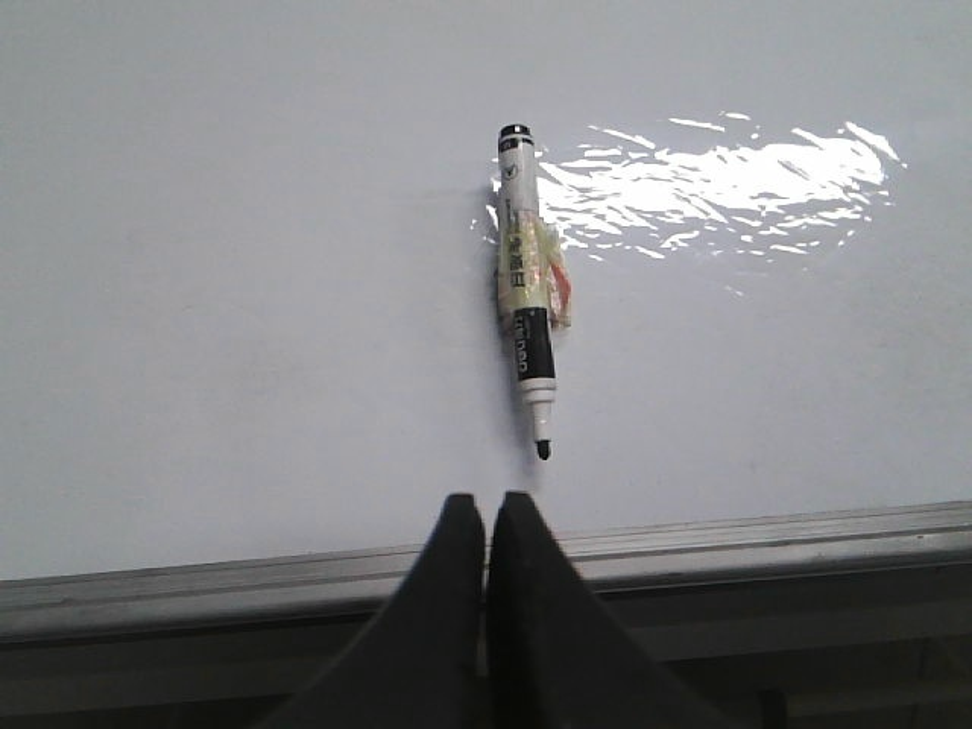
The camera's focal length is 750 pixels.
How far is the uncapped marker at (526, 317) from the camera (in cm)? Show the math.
True size ≈ 12.3 cm
Opposite edges: (516, 124), (532, 428)
Apparent size = √((532 - 516)² + (428 - 124)²) = 304 px
Distance = focal length · true size / apparent size = 750 · 12.3 / 304 = 30.3 cm
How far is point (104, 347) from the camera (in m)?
0.30
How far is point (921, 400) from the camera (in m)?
0.30
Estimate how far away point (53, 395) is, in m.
0.30
